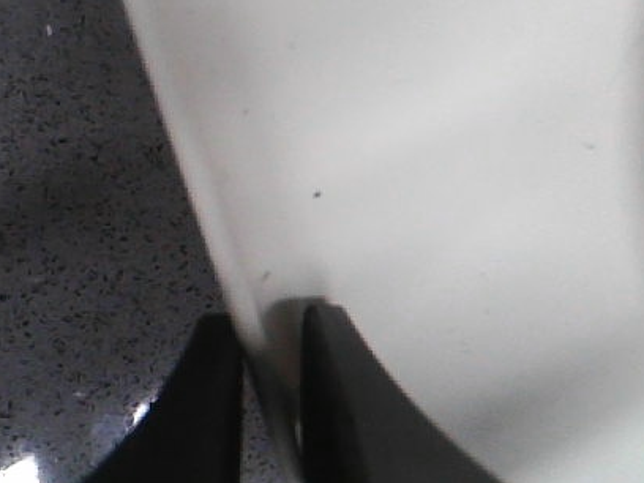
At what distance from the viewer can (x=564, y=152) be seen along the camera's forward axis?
5.57 inches

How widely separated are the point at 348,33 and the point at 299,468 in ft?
0.19

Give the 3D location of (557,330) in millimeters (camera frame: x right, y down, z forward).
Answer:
(44, 16, 152)

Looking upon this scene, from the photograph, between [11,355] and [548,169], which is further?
[11,355]

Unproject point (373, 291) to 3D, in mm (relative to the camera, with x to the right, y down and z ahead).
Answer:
(8, 8, 128)

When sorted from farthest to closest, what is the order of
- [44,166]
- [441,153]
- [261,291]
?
[44,166]
[261,291]
[441,153]

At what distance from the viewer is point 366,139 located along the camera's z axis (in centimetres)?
9.4

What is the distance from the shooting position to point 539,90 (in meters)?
0.14

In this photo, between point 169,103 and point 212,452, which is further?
point 169,103

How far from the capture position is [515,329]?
14.9cm

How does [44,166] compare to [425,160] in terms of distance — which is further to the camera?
[44,166]

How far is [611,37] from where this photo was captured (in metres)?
0.13

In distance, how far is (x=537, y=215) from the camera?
0.14 m

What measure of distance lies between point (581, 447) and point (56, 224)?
14.7 cm

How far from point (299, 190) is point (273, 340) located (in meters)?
0.03

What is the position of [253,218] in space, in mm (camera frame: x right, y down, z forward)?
(-12, -4, 132)

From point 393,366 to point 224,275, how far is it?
0.148 ft

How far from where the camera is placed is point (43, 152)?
0.22 m

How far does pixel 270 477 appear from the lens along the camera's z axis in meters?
0.24

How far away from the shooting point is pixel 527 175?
0.14 m

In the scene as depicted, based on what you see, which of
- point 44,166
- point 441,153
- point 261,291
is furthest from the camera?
point 44,166

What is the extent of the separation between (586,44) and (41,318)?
0.539 ft

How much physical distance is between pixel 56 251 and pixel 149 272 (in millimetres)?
28
